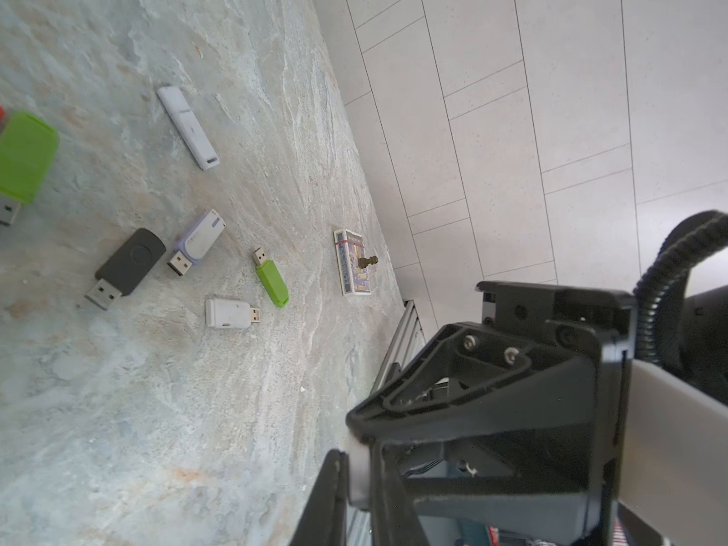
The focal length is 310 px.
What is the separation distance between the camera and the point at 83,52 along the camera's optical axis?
0.603 ft

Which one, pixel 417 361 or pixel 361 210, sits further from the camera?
pixel 361 210

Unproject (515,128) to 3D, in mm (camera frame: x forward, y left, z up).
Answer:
(547, -266, 236)

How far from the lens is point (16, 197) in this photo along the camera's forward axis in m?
0.140

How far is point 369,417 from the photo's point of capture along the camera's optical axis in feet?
0.326

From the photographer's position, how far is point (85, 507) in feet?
0.454

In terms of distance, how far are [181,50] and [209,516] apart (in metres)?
0.325

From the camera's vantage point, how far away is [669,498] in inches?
3.74

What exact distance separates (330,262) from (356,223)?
132 mm

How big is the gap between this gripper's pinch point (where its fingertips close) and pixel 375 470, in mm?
16

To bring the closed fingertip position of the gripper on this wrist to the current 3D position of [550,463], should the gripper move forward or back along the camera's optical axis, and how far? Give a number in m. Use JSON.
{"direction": "forward", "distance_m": 0.019}

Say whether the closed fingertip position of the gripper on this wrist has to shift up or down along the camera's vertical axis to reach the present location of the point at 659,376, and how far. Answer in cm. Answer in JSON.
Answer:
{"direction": "up", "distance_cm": 2.1}

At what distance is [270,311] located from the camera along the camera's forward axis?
0.282 metres

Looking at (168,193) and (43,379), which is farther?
(168,193)

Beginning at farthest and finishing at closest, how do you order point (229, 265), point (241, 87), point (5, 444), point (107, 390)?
point (241, 87)
point (229, 265)
point (107, 390)
point (5, 444)

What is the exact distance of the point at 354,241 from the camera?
44.0 centimetres

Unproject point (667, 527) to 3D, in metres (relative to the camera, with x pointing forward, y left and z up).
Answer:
(0.094, -0.097, -0.076)

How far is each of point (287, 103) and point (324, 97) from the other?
0.425 feet

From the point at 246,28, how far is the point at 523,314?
390 mm

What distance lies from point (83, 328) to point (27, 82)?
0.119m

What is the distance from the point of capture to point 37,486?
0.126 metres

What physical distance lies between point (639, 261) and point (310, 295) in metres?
0.612

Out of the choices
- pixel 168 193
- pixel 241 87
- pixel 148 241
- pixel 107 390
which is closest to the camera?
pixel 107 390

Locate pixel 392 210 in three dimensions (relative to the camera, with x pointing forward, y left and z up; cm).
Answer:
(64.9, -6.0, 12.1)

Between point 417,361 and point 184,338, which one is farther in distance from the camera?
point 184,338

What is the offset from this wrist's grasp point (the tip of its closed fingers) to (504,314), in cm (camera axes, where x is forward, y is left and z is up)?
(4.3, -6.3, 3.7)

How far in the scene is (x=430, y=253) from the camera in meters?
0.661
